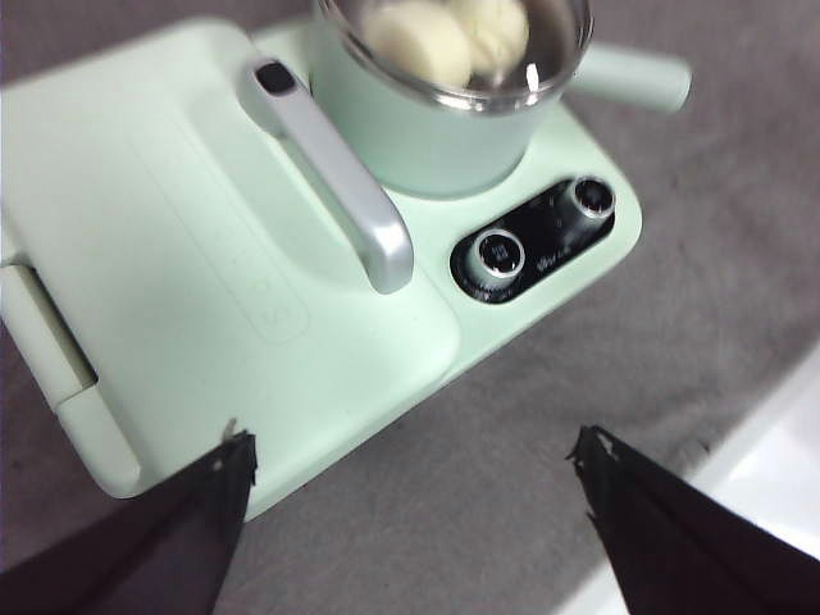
- width of the knob at pixel (496, 250)?
(A) 9.6 centimetres
(B) 3.3 centimetres
(C) 5.6 centimetres
- B
